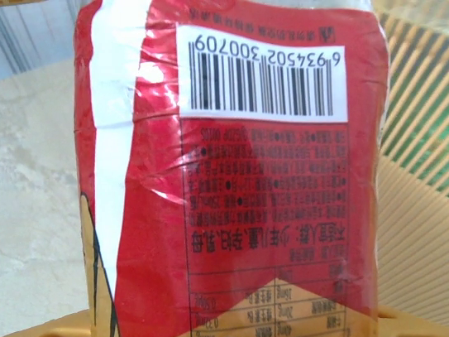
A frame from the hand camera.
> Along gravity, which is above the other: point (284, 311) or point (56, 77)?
The one that's higher is point (284, 311).
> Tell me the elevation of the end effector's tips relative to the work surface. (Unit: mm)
To bring its tips level with the work surface, the hand must descend 229 millimetres.
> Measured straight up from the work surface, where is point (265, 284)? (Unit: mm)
Relative to the work surface, the height of point (265, 284) is 271 millimetres.
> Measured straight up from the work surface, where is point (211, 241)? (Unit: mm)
Measured up from the work surface, point (211, 241) is at 277 millimetres.
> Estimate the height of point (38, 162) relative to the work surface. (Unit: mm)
Measured up from the work surface, point (38, 162) is at 0 millimetres.
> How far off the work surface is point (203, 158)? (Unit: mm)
Point (203, 158) is 285 millimetres above the work surface.
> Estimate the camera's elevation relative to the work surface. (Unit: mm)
The lens's height over the work surface is 325 millimetres.
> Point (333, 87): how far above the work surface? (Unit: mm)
Measured up from the work surface, point (333, 87) is at 290 millimetres.
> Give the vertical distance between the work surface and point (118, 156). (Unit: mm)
Point (118, 156) is 284 millimetres above the work surface.
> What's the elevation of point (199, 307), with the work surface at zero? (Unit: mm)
Relative to the work surface, the height of point (199, 307) is 271 millimetres.
